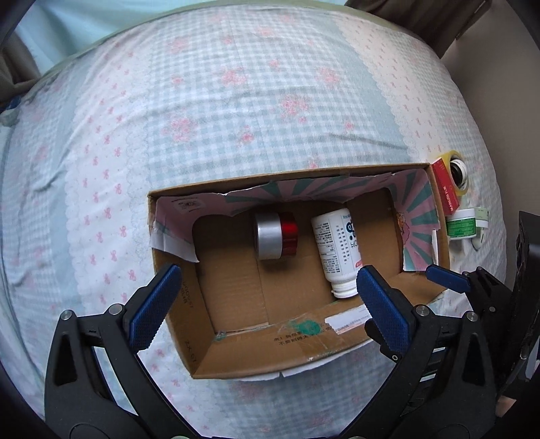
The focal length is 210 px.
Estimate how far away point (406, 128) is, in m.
0.314
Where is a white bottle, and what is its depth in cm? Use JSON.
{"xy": [337, 250], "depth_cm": 21.9}
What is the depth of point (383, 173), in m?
0.192
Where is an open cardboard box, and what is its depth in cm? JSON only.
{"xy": [270, 358], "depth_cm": 15.3}
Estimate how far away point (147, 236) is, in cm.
23.0
